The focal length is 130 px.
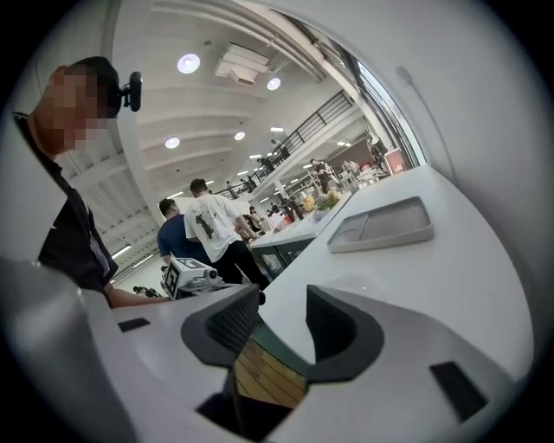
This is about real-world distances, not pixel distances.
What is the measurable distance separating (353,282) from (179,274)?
337 millimetres

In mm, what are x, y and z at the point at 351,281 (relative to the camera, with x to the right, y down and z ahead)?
(154, 130, 248)

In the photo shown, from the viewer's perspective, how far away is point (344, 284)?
252 mm

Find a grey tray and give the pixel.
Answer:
[384,222]

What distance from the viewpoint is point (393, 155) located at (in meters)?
2.388

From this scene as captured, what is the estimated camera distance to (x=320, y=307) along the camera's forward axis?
2.71 inches

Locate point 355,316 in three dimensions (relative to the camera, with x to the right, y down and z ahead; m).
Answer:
(0.036, 0.045, 0.048)

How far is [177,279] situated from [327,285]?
31.0 cm

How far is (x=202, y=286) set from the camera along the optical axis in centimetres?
20.3

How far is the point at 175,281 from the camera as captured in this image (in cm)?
18.2

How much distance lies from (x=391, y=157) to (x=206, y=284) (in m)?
4.039

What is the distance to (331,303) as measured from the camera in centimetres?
6.1

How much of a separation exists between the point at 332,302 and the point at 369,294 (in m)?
0.209

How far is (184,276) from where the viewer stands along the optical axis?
188 mm

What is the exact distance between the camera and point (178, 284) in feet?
0.581
